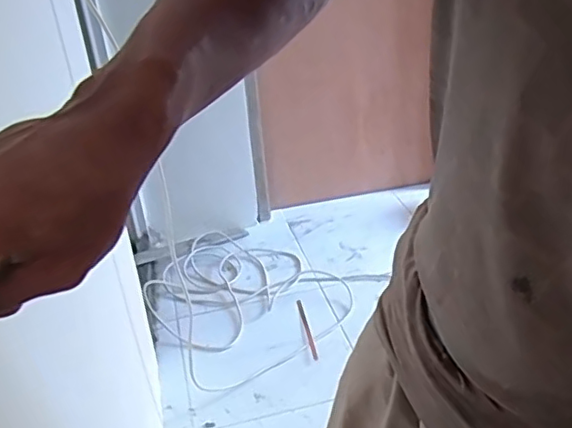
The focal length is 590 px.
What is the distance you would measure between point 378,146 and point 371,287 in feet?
2.77

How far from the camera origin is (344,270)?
2.20 m

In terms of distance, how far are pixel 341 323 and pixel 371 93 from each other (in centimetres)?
110.2

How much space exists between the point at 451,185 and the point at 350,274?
71.07 inches

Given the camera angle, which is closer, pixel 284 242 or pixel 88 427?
pixel 88 427

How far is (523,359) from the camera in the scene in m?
0.37

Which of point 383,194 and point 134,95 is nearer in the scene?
point 134,95

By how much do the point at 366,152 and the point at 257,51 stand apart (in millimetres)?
2342

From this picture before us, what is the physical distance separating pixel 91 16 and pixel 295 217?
3.715 feet

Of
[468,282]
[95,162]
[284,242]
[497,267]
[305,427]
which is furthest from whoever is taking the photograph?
[284,242]

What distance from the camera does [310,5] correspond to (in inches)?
15.75

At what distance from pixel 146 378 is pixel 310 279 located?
67.5 centimetres

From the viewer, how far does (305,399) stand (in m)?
1.65

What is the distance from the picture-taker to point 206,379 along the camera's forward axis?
5.690 feet

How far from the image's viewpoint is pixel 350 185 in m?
2.72

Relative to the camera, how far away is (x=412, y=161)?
108.74 inches

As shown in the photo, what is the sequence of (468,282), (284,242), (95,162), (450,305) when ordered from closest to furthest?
(95,162)
(468,282)
(450,305)
(284,242)

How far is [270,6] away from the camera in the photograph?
36.6 cm

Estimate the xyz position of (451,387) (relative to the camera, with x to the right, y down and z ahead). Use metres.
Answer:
(0.130, 0.136, 0.466)

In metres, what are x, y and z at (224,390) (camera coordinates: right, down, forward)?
(-0.176, 0.505, 1.697)

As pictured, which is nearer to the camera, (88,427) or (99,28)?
(88,427)

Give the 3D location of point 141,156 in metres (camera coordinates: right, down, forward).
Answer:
(-0.075, -0.030, 0.307)

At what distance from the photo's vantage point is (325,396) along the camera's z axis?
1647 millimetres
